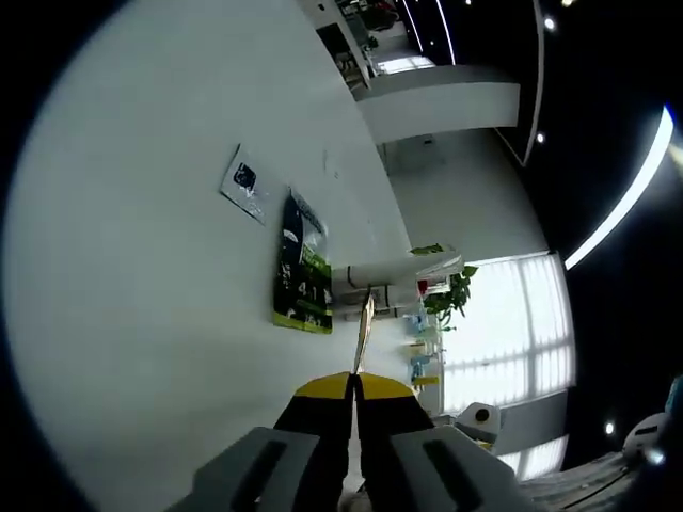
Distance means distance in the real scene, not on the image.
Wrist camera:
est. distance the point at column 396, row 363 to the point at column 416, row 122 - 260 centimeters
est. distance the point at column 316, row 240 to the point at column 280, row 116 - 18 centimeters
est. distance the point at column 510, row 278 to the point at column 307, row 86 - 266 centimeters
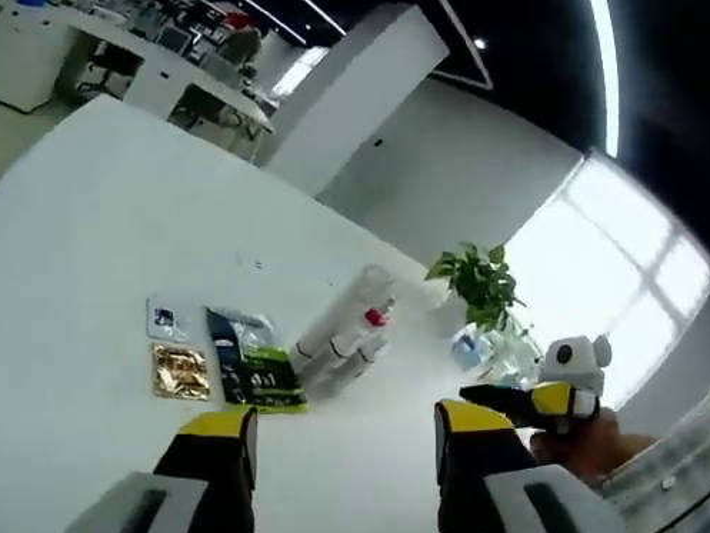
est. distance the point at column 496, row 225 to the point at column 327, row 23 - 424 centimeters
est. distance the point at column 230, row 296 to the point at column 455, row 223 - 259 centimeters
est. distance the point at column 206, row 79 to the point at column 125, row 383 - 267 centimeters
